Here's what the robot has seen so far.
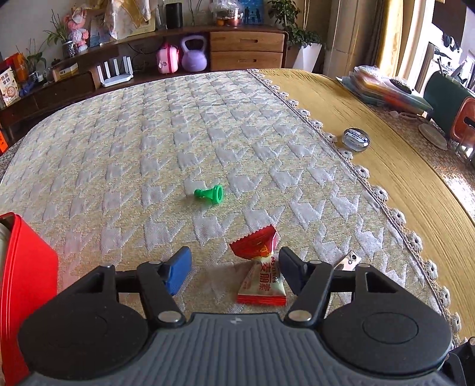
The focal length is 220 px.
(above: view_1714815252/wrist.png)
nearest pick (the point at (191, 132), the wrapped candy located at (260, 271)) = The wrapped candy located at (260, 271)
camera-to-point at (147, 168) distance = 0.23 metres
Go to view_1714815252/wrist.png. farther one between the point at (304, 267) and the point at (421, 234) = The point at (421, 234)
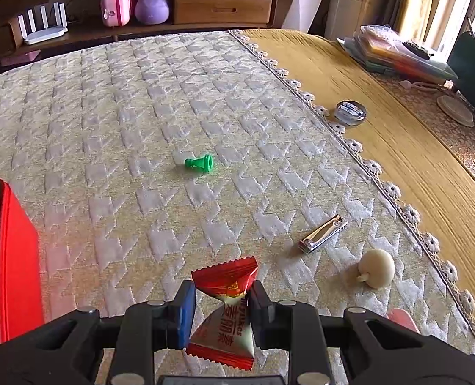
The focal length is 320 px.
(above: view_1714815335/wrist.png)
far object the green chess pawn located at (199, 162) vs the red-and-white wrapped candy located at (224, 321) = The green chess pawn
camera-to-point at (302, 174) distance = 0.30 metres
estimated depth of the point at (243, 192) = 0.28 metres
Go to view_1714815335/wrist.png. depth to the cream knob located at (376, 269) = 0.22 metres
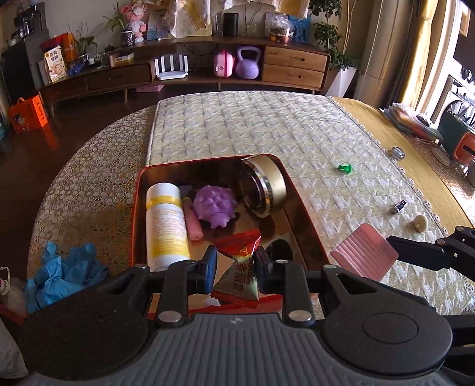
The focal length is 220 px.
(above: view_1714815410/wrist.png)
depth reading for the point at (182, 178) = 0.29 metres
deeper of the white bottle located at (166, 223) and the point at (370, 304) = The white bottle located at (166, 223)
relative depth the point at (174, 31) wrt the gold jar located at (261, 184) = 1.08 metres
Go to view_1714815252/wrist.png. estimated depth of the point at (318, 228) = 0.18 metres
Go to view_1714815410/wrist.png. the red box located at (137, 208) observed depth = 0.23 metres
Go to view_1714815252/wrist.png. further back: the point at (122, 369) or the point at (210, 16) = The point at (210, 16)
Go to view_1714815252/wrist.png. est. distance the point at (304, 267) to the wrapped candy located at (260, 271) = 0.04 metres
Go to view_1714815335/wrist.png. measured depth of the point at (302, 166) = 0.31 metres
